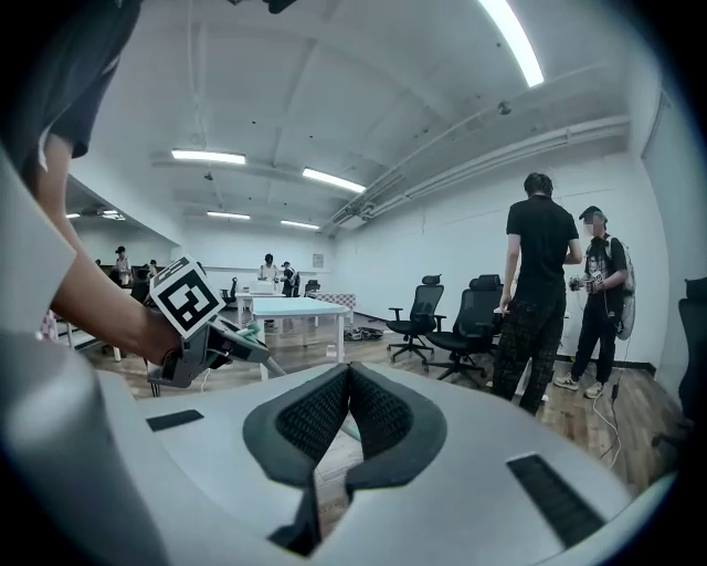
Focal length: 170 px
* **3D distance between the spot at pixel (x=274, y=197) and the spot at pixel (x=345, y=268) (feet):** 10
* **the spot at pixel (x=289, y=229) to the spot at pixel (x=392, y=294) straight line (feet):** 14
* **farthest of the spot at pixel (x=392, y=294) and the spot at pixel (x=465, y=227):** spot at pixel (x=392, y=294)
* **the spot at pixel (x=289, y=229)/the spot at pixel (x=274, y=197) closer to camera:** spot at pixel (x=274, y=197)
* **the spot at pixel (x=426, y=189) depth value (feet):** 9
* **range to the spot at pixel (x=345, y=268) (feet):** 19
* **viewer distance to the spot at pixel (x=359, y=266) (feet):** 17
